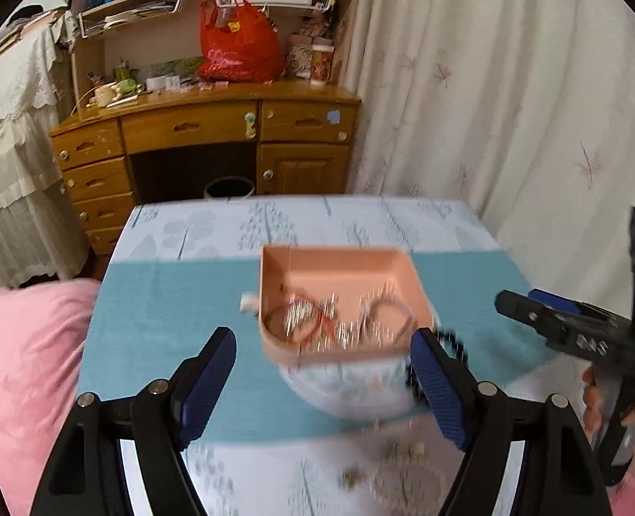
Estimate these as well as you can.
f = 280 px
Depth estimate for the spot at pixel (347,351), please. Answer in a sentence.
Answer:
It's about 0.238 m away.
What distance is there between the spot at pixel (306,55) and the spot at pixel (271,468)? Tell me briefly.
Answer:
Looks like 1.307 m.
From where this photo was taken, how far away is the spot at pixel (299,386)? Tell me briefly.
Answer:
0.246 m or so.
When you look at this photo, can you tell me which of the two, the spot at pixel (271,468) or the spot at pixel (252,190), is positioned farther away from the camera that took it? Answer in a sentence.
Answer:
My answer is the spot at pixel (252,190).
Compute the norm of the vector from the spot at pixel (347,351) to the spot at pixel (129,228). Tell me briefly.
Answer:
Somewhere around 0.376 m.
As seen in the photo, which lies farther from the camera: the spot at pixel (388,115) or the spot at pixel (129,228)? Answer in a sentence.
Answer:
My answer is the spot at pixel (388,115).
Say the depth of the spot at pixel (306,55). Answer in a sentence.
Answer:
Its depth is about 0.961 m.
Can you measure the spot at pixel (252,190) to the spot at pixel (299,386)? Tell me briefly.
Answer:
Estimated: 1.074 m.
